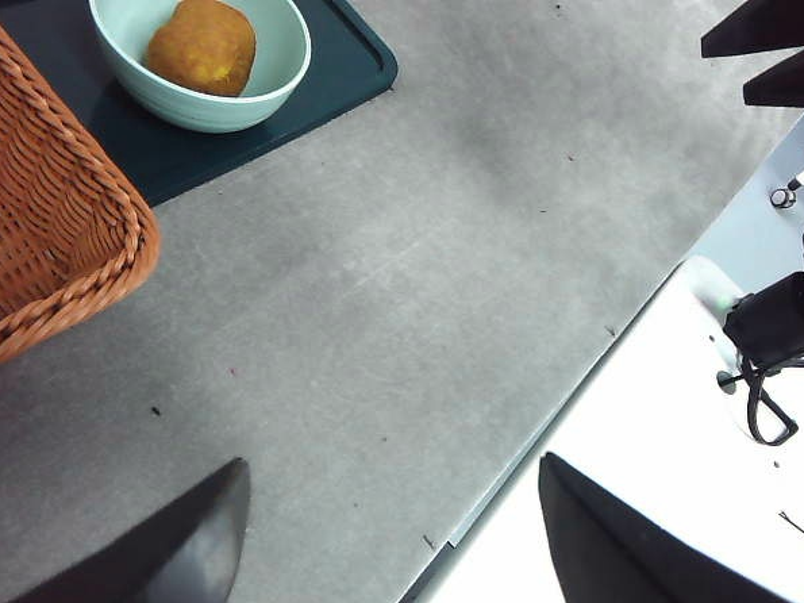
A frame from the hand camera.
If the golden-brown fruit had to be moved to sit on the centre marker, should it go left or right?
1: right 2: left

1

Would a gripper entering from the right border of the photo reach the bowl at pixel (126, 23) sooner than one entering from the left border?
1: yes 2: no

2

